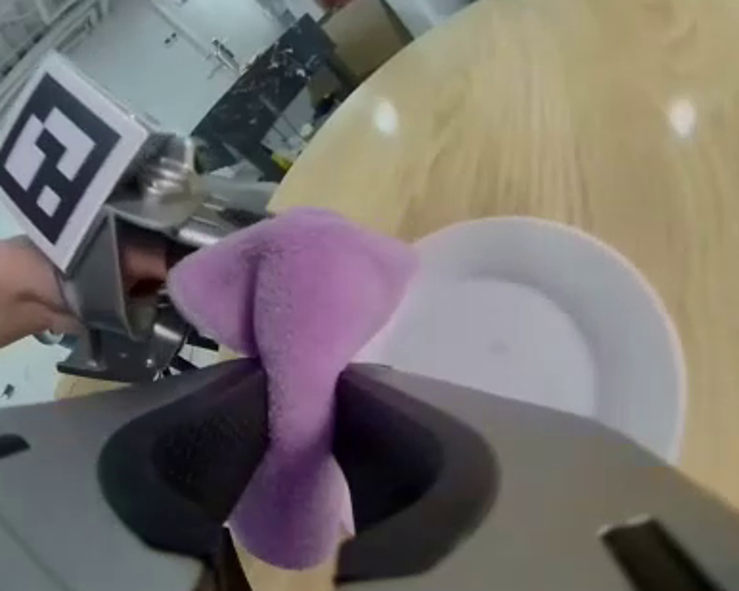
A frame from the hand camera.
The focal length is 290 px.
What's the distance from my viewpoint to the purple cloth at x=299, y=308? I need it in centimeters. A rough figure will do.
10 cm

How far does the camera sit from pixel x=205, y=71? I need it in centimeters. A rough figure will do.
209 cm

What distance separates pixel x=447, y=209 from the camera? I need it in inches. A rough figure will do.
7 in

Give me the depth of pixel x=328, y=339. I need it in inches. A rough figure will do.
4 in

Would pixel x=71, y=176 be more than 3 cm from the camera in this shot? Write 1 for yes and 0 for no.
1

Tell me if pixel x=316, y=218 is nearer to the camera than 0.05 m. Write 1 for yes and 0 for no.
0

